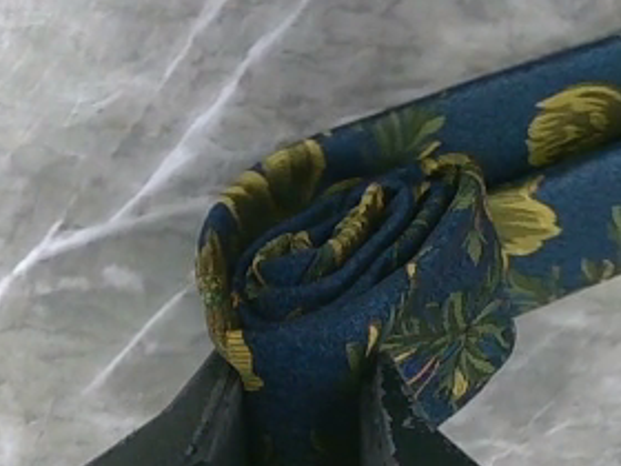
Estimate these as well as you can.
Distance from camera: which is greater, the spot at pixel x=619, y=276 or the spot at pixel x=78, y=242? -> the spot at pixel x=619, y=276
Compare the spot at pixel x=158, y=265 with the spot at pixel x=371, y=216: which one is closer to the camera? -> the spot at pixel x=371, y=216
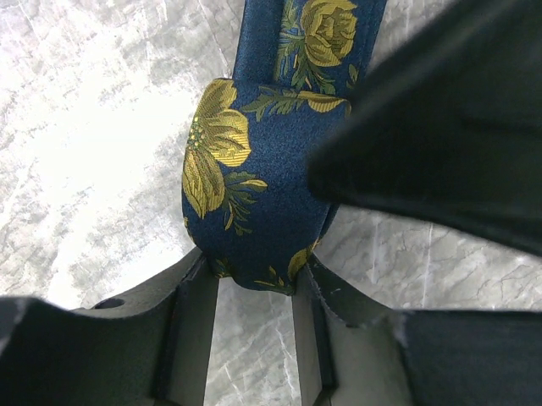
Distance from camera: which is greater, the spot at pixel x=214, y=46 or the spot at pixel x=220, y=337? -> the spot at pixel x=220, y=337
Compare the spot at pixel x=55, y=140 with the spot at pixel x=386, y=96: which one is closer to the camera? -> the spot at pixel x=386, y=96
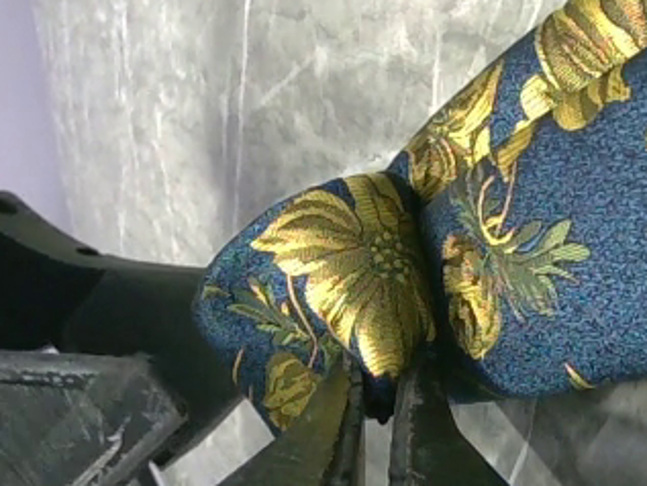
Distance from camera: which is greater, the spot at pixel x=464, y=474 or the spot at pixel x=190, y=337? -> the spot at pixel x=190, y=337
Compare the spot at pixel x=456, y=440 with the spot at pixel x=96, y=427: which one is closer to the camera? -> the spot at pixel x=456, y=440
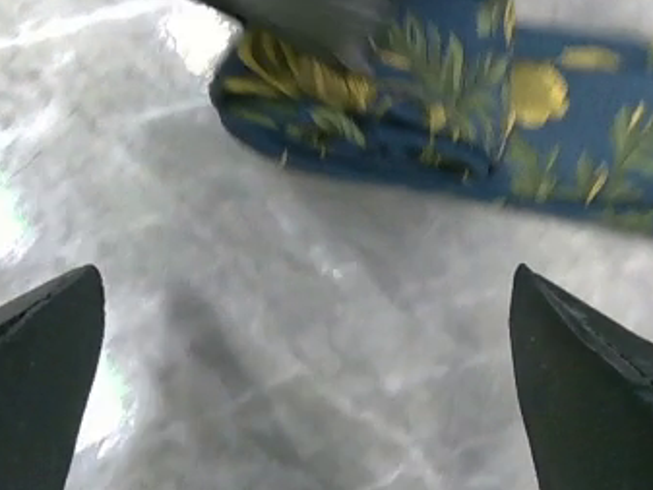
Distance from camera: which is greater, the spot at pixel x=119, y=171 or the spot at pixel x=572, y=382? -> the spot at pixel x=119, y=171
